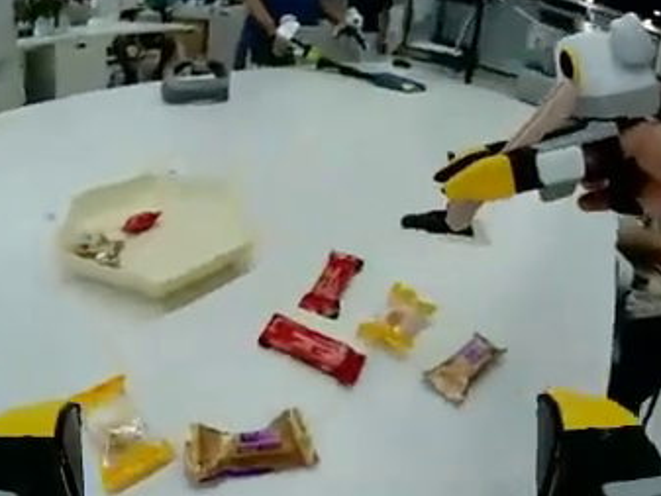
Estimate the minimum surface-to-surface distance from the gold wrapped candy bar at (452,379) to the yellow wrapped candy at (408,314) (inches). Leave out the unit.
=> 1.2
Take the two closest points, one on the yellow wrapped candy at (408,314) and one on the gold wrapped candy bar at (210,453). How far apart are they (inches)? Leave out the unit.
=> 4.4
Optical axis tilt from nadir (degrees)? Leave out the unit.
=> 57
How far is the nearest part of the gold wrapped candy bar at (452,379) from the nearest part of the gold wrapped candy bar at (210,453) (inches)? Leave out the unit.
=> 4.4
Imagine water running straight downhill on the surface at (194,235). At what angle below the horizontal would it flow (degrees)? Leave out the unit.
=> 5
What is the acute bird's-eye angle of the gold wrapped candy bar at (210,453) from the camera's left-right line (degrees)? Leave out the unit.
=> 21
